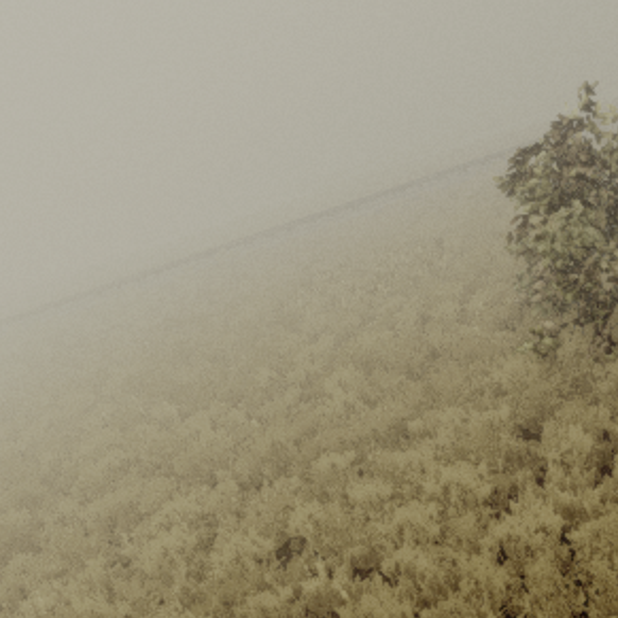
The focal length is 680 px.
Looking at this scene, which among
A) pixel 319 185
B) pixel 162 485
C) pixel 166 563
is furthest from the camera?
pixel 319 185

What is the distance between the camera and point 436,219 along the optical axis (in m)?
23.3

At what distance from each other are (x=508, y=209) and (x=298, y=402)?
11178 mm

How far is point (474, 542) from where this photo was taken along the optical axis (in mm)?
5565

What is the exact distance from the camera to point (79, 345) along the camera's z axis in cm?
2288

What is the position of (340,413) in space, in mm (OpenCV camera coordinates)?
(469, 1461, 9233)

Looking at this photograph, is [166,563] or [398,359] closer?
[166,563]

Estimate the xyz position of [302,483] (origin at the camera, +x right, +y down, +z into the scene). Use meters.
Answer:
(-0.05, 2.10, 7.95)

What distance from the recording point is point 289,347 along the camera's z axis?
40.1ft

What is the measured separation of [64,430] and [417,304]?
24.0ft

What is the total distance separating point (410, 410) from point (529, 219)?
2.85m

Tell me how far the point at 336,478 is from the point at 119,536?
10.1 feet

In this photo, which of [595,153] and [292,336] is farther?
[292,336]

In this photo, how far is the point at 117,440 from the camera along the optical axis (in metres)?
11.2

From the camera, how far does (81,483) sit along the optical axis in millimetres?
9697

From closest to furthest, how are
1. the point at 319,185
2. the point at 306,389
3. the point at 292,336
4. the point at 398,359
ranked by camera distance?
the point at 398,359, the point at 306,389, the point at 292,336, the point at 319,185

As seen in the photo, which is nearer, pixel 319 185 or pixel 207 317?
pixel 207 317

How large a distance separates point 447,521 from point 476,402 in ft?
8.59

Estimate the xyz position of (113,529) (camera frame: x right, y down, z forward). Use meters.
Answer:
(-2.50, 2.89, 8.80)

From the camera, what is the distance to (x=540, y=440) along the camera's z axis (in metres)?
7.50

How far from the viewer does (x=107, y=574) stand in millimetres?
7567
